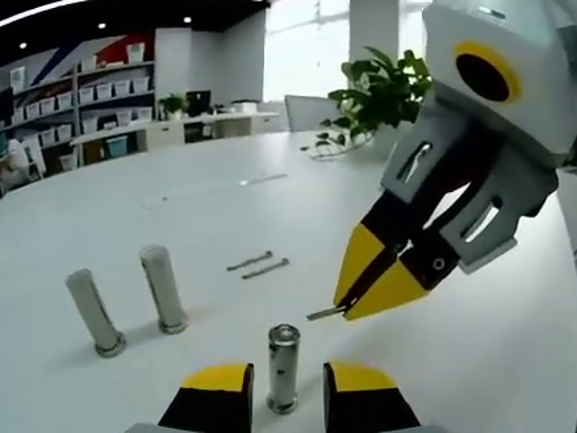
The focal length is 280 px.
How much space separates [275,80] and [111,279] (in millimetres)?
4359

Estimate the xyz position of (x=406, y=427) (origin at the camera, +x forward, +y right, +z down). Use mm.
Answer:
(56, 34, 58)

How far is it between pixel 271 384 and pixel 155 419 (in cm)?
7.4

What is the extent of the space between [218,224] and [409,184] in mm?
271

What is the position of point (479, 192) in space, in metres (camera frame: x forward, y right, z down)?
(0.106, 0.088, -0.013)

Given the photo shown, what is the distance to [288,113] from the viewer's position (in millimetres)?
1372

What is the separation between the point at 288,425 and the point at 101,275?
0.766 ft

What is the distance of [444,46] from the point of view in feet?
0.252

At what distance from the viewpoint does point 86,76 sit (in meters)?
3.444

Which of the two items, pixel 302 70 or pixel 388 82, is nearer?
pixel 388 82

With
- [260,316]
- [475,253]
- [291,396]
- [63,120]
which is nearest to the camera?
[475,253]

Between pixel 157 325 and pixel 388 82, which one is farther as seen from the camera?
pixel 388 82

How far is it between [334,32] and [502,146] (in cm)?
363.6

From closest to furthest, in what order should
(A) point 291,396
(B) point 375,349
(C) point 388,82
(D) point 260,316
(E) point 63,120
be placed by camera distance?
(A) point 291,396, (B) point 375,349, (D) point 260,316, (C) point 388,82, (E) point 63,120

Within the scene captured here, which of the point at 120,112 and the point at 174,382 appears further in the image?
the point at 120,112

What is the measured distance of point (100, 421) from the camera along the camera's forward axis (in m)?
0.101

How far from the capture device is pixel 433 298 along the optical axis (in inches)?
8.81

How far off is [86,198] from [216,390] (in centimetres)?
55.8

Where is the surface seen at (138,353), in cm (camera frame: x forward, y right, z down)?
(15.8, -10.6, 9.4)

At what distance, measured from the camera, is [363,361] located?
0.164 meters

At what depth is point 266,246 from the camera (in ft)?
0.997

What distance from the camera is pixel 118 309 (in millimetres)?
196

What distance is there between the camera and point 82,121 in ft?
11.772
